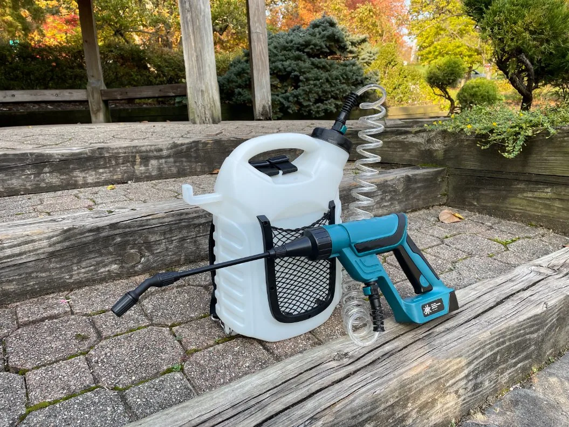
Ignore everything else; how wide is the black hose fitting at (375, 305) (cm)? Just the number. 2.1
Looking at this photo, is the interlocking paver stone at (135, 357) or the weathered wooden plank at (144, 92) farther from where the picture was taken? weathered wooden plank
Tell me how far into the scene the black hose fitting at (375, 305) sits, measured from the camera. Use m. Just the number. 0.979
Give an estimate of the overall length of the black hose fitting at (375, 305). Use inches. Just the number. 4.0
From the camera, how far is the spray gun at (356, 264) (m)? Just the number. 0.965
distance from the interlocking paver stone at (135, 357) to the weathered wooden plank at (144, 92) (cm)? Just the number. 381.3
